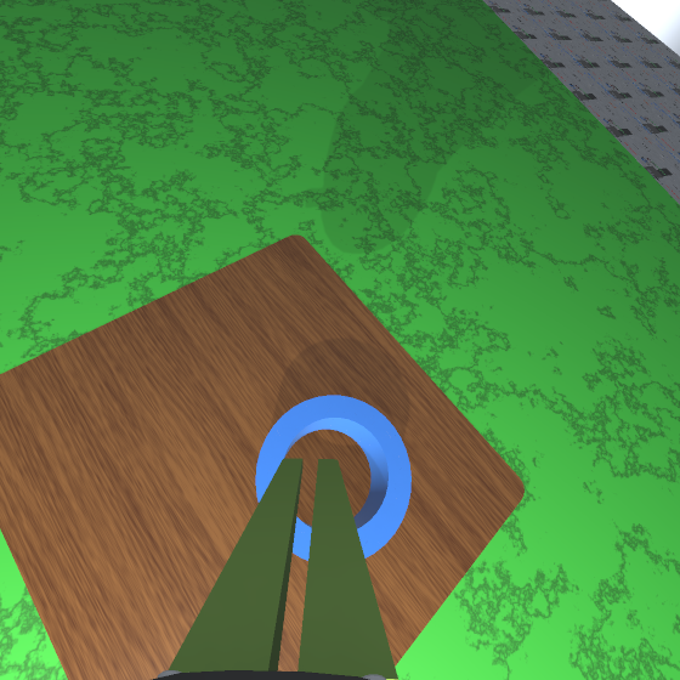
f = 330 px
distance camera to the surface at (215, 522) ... 247 mm
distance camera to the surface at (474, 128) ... 542 mm
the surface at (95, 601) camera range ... 217 mm
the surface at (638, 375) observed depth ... 382 mm
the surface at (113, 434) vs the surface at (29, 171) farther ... the surface at (29, 171)
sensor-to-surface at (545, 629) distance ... 257 mm
